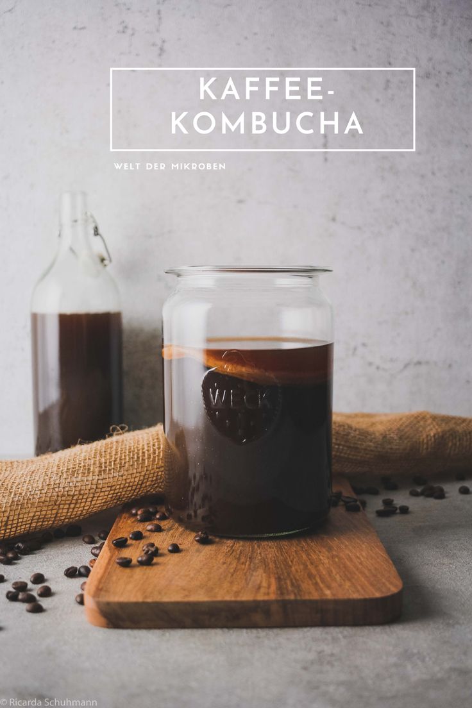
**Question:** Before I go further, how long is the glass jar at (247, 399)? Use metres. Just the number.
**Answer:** 0.185

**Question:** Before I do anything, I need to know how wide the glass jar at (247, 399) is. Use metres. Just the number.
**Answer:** 0.115

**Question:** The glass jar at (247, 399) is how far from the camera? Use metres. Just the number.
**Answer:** 0.659

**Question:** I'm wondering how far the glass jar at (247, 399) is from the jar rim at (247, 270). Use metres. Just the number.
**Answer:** 0.088

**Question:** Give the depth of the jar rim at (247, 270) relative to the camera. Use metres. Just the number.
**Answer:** 0.660

